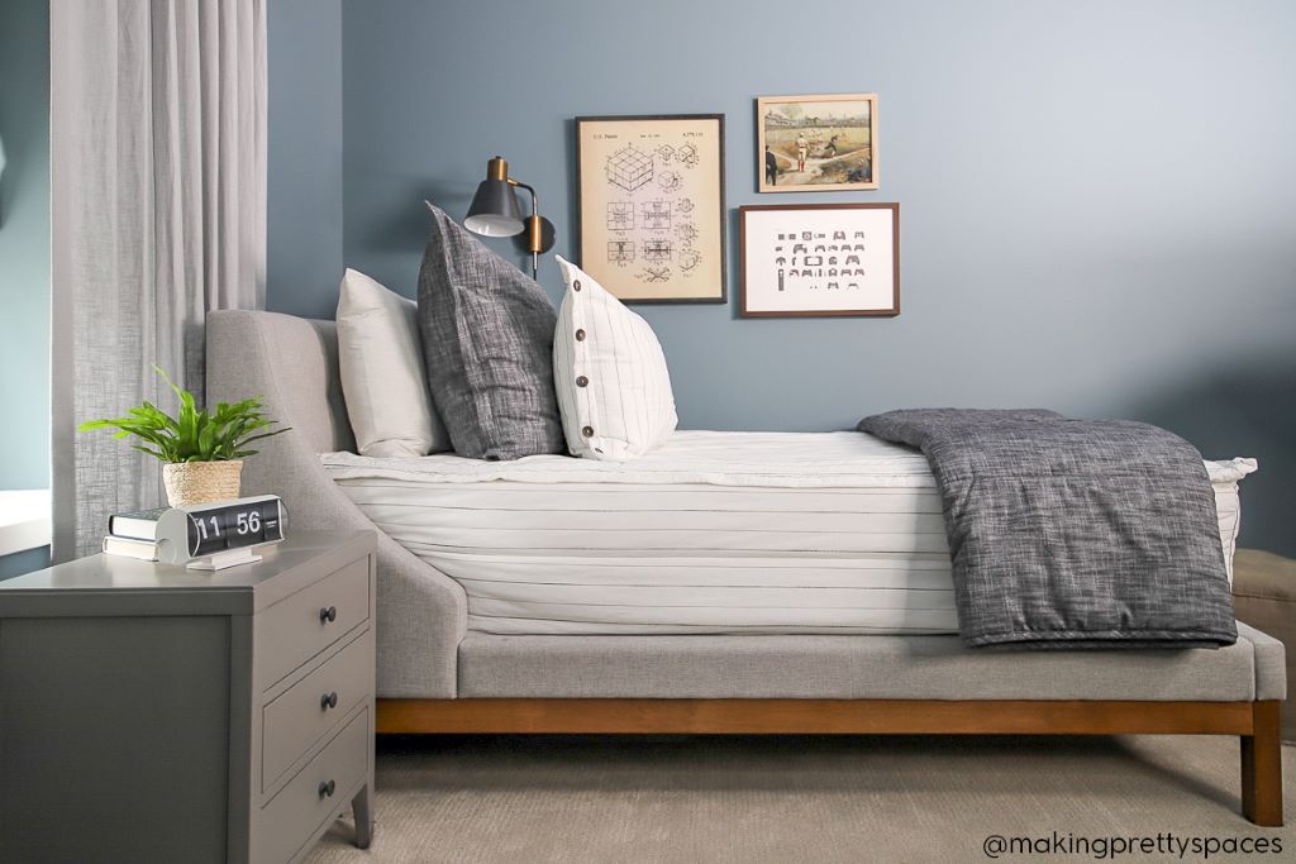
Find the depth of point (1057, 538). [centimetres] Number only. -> 207.0
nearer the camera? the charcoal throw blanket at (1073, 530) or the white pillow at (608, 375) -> charcoal throw blanket
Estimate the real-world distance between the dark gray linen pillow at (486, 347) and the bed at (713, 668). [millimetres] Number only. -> 863
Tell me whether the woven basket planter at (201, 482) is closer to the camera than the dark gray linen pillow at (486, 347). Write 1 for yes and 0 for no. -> 1
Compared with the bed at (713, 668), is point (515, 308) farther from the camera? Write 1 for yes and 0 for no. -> 1
